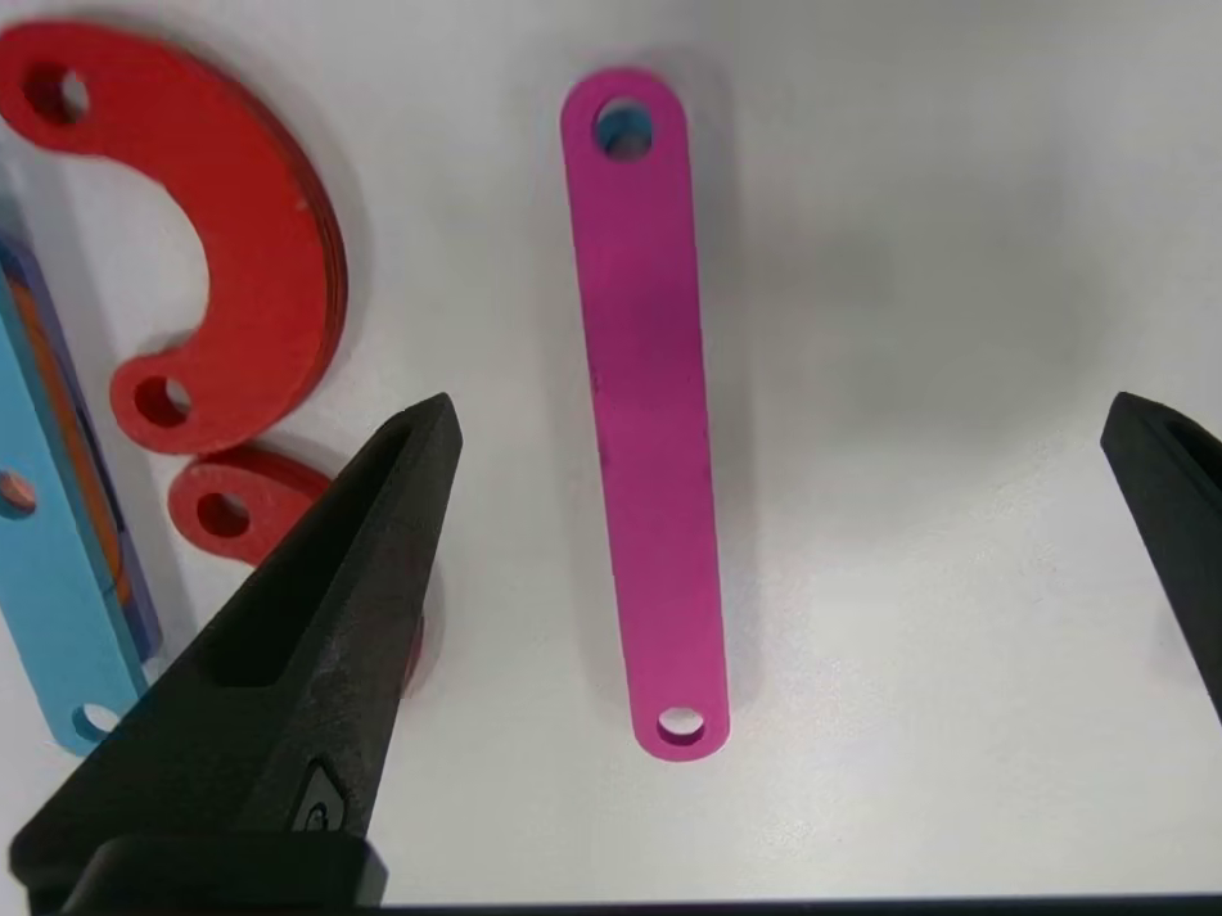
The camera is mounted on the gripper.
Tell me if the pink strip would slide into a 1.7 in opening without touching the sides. yes
